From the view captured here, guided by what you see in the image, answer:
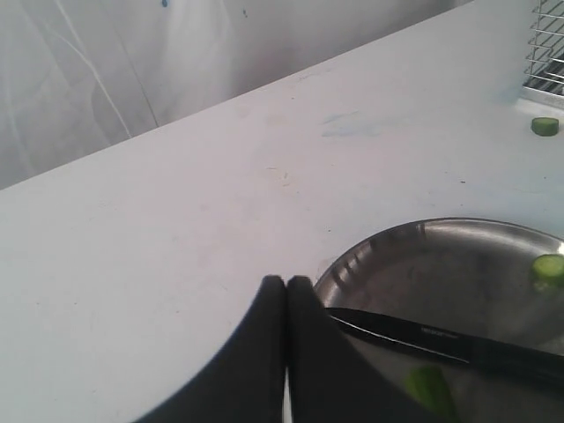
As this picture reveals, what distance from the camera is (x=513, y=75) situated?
58.3 centimetres

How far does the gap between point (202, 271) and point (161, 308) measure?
5.3 centimetres

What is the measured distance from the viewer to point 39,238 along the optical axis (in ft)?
1.826

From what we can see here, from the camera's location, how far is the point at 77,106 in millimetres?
675

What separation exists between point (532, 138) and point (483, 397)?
299 mm

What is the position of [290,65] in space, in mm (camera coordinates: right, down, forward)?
(17, -228, 787)

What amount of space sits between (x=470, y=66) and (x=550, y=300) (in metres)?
0.400

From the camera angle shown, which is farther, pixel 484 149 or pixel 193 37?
pixel 193 37

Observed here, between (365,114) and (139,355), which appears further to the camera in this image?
(365,114)

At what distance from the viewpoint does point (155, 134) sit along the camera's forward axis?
2.404 ft

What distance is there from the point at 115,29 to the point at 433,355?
1.948 feet

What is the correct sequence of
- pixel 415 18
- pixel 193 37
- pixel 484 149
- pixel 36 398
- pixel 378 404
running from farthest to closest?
pixel 415 18
pixel 193 37
pixel 484 149
pixel 36 398
pixel 378 404

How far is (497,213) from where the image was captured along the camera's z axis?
0.402 metres

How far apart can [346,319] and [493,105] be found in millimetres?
342

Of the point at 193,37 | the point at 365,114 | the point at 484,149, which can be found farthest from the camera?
the point at 193,37

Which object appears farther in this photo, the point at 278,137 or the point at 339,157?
the point at 278,137

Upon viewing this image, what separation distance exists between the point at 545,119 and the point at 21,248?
63.4 cm

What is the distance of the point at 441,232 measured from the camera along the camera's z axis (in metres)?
0.394

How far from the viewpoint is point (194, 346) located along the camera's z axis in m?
0.377

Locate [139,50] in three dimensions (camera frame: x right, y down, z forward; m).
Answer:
(-0.217, -0.216, 0.668)

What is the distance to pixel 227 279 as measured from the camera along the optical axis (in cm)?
43.1

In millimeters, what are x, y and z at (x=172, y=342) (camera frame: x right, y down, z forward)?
(-96, 134, 386)

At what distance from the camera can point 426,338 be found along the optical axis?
33.0 cm
